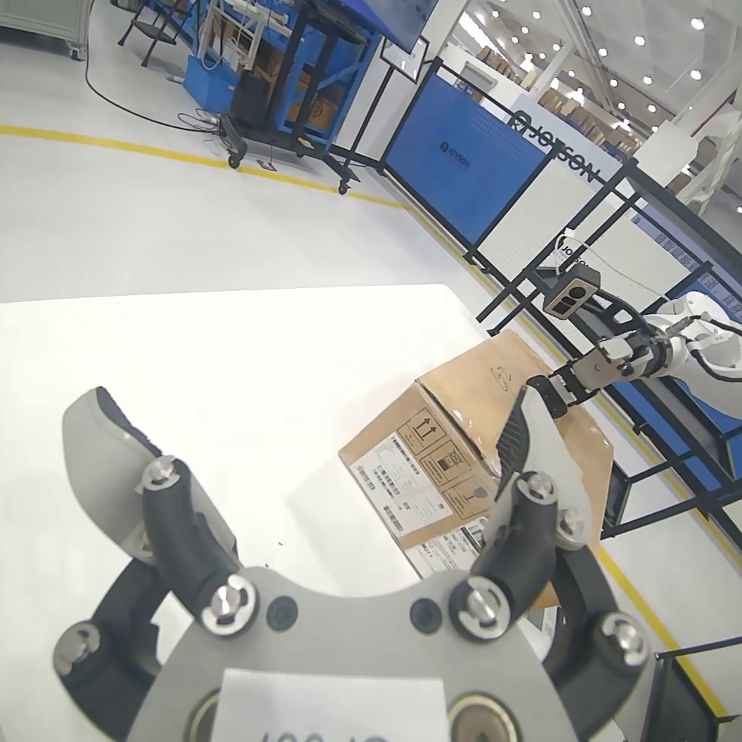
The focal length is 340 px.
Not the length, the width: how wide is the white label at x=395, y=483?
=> 9.8 centimeters
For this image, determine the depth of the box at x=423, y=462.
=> 33.9 centimeters
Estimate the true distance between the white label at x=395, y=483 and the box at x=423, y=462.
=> 5.2 centimeters
